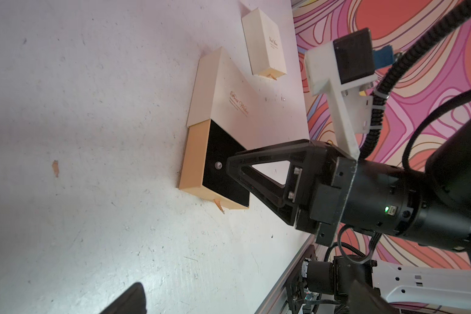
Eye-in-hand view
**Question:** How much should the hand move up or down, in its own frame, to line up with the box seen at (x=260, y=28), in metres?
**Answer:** It's 0.145 m up.

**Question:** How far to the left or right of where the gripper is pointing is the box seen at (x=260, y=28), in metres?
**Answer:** I'd say 0.027 m right.

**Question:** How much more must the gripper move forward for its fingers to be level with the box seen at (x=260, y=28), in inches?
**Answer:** About 14.0 in along the axis.

